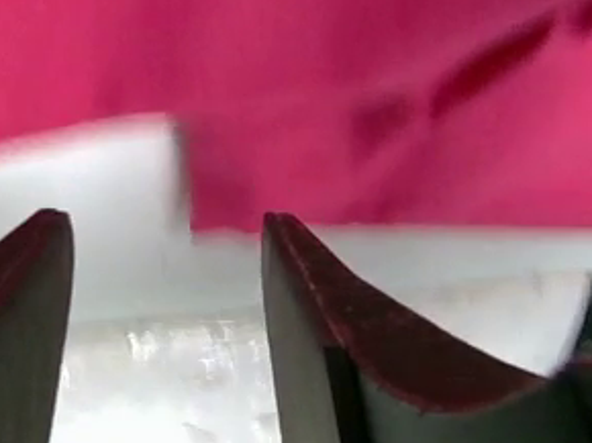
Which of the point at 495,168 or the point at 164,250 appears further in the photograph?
the point at 495,168

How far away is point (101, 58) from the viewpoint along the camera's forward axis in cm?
22.8

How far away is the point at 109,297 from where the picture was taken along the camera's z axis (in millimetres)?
277

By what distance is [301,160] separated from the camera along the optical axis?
0.26 m

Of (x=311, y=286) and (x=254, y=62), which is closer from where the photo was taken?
(x=311, y=286)

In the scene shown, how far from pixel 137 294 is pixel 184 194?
0.133 feet

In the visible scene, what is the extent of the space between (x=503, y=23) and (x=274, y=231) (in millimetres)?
145

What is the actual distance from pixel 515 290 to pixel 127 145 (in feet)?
0.74

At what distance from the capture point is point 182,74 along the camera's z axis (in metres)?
0.24

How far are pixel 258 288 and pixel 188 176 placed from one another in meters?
0.06

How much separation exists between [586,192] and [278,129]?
189 millimetres

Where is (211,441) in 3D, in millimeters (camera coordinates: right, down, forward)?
(-36, 90, 338)

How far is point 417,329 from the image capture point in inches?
3.65

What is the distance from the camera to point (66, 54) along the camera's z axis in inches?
8.78

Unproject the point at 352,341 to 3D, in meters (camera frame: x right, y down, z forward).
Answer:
(0.006, 0.012, 0.087)

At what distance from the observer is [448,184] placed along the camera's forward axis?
32.5cm

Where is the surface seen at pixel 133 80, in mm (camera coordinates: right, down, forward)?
(-49, -42, 235)

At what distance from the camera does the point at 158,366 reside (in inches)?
11.98

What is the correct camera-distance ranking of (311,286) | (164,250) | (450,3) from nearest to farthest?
(311,286) < (450,3) < (164,250)

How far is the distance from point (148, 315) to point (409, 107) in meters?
0.12

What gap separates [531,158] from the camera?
1.123 ft

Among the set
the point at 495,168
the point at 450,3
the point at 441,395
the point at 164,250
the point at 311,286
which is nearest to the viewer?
the point at 441,395

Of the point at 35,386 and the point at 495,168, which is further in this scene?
the point at 495,168
